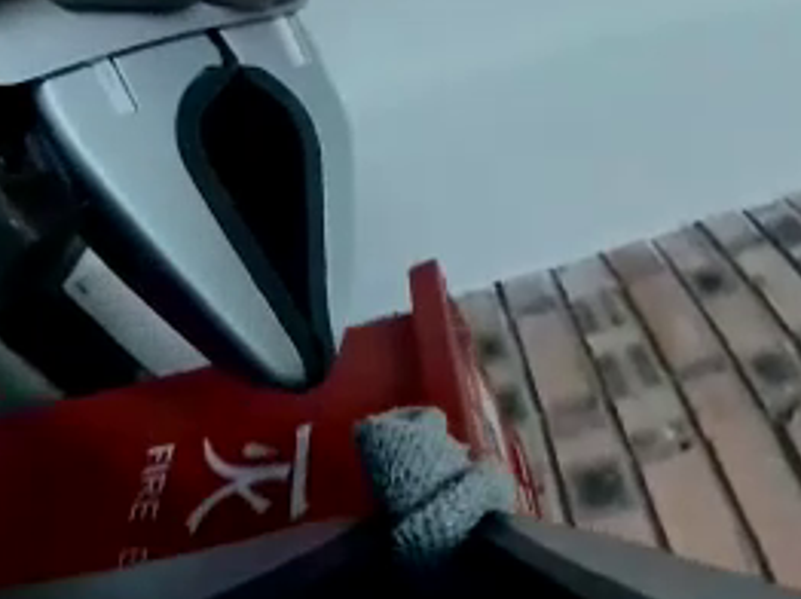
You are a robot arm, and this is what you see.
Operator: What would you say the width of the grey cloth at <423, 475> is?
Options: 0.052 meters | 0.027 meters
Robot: 0.027 meters
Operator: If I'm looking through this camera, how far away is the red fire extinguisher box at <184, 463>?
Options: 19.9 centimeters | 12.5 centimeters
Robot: 19.9 centimeters
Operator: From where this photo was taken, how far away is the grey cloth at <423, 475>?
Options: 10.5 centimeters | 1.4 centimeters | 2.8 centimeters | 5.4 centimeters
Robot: 10.5 centimeters
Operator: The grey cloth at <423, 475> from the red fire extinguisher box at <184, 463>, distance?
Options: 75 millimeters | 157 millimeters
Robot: 157 millimeters
